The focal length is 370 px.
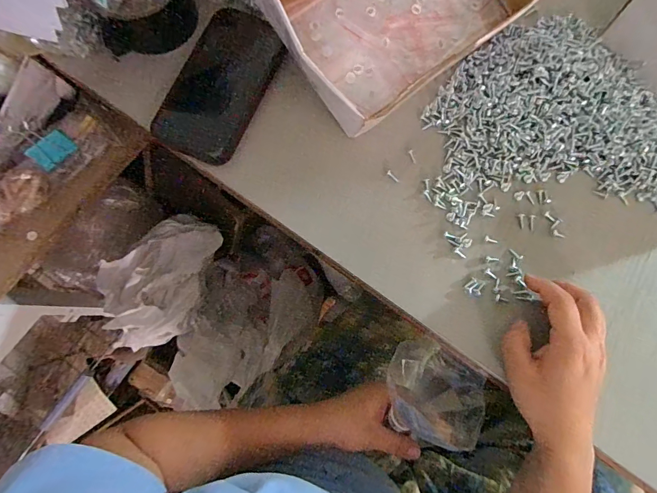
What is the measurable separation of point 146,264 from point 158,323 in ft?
0.344

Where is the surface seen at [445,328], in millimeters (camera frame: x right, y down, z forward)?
(111, 77, 339)

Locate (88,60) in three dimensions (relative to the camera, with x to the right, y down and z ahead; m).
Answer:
(-0.247, -0.194, 0.420)

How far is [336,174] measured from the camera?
38.8 centimetres

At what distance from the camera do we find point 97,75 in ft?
1.386

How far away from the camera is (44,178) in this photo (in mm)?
456

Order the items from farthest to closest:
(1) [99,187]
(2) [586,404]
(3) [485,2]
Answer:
(1) [99,187] > (3) [485,2] > (2) [586,404]

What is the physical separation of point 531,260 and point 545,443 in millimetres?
159

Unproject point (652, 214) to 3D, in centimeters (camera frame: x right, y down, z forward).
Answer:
(32.9, -3.2, 34.4)

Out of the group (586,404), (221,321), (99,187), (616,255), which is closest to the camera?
(586,404)

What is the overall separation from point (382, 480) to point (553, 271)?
32.0 centimetres

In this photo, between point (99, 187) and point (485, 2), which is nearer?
point (485, 2)

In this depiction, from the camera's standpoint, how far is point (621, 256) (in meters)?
0.339

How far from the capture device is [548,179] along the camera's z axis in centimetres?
35.4

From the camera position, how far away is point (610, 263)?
33.9 centimetres

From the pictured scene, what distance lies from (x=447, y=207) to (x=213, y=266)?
1.659ft

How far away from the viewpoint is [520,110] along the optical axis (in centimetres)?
35.3

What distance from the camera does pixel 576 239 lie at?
1.133 feet

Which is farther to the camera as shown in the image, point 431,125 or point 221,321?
point 221,321

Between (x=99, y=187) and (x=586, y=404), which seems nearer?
(x=586, y=404)

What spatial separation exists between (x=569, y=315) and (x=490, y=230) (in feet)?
0.347

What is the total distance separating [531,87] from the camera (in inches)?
13.64

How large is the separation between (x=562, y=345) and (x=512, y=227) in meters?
0.121
